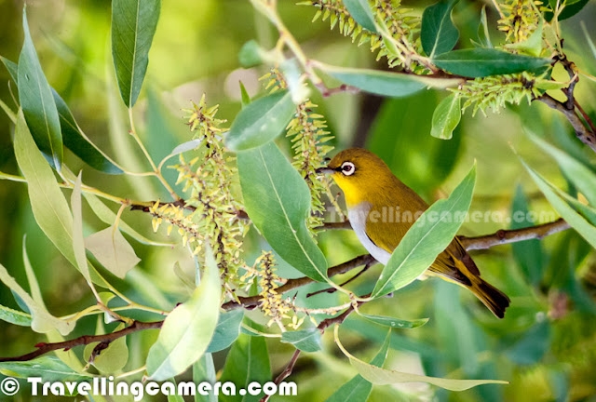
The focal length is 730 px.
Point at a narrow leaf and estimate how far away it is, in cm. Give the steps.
Location: (47, 195)
Endpoints: (20, 112), (100, 285)
Span in pixels = sqrt((100 - 20)**2 + (285 - 112)**2) = 191 px
Real span ~ 7.0 cm
Depth = focal length * real span / span in pixels = 730 * 7.0 / 191 = 26.8 cm
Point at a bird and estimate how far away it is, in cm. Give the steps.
Location: (395, 219)
Endpoints: (331, 159), (503, 314)
Span in pixels = sqrt((503 - 331)**2 + (314 - 159)**2) = 232 px
Real span ~ 10.2 cm
Depth = focal length * real span / span in pixels = 730 * 10.2 / 232 = 32.1 cm
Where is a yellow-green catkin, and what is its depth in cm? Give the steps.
Location: (207, 197)
Endpoints: (203, 95), (227, 283)
Span in pixels = sqrt((227 - 203)**2 + (283 - 95)**2) = 190 px
Real span ~ 6.8 cm
Depth = focal length * real span / span in pixels = 730 * 6.8 / 190 = 26.1 cm
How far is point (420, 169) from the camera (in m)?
0.414
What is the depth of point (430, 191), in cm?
41.6
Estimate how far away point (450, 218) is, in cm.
24.2
